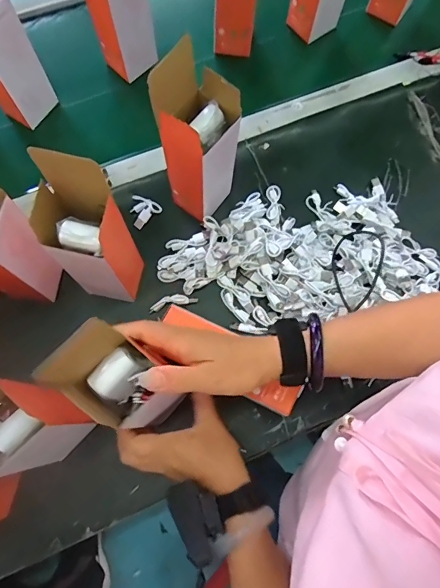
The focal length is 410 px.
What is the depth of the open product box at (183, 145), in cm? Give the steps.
Endpoints: (181, 37), (219, 204)
Physical span ~ 19.7 cm
Span in the image = sqrt((219 - 181)**2 + (204 - 37)**2) = 171 px
Distance = focal length * physical span / span in the image = 410 * 19.7 / 171 = 47.2 cm
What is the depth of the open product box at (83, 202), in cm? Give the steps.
Endpoints: (45, 149), (110, 298)
Physical span ~ 17.2 cm
Span in the image = sqrt((110 - 45)**2 + (298 - 149)**2) = 163 px
Distance = focal length * physical span / span in the image = 410 * 17.2 / 163 = 43.3 cm
